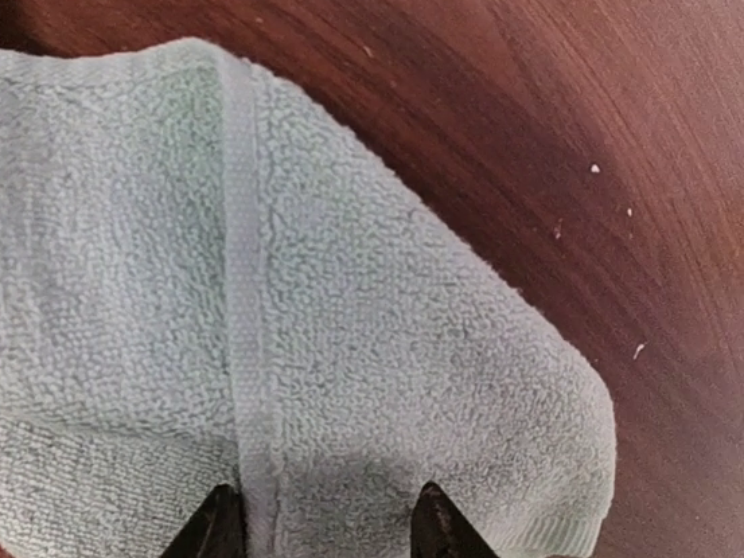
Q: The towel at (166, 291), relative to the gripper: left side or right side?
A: Left
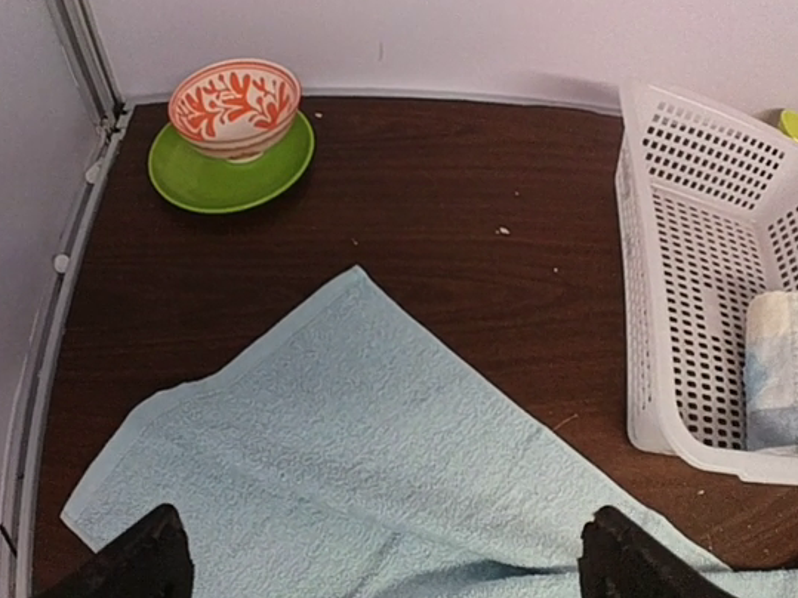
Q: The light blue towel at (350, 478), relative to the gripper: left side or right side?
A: Left
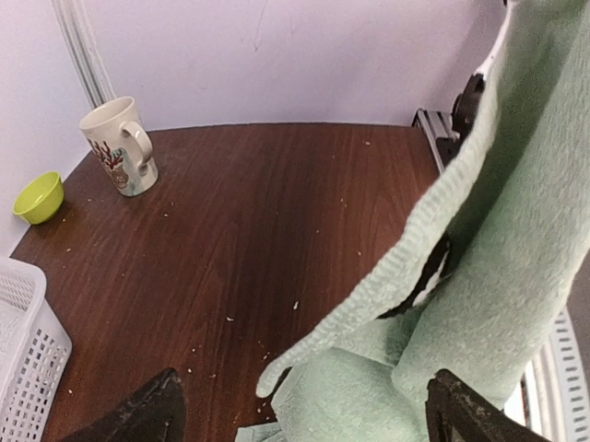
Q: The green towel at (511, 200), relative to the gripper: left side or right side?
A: Right
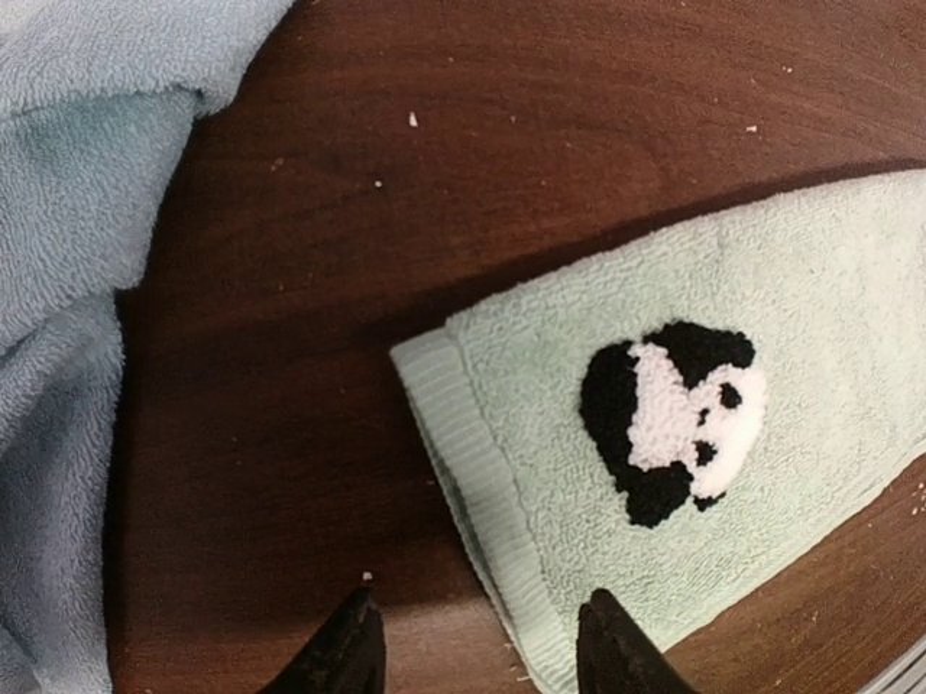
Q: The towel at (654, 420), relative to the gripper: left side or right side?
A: Right
